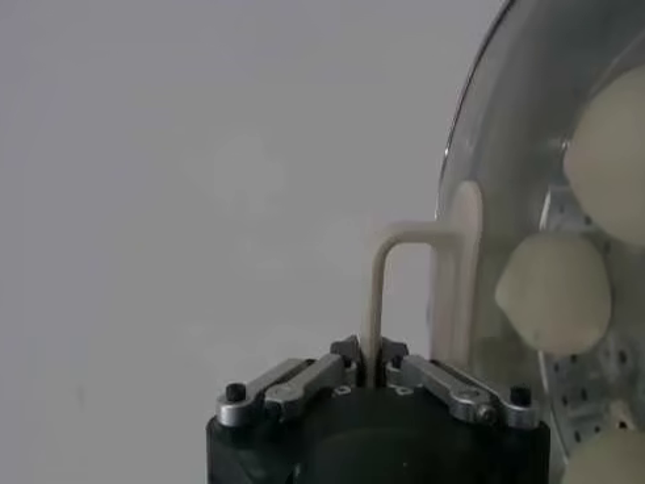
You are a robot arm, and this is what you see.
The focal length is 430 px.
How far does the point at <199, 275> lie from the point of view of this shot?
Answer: The distance between the lens and the point at <199, 275> is 50.4 centimetres.
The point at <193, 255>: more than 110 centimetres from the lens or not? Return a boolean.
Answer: False
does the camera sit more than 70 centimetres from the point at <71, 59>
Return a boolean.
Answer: False
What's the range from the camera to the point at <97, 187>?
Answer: The z-distance from the camera to the point at <97, 187> is 47.6 centimetres.
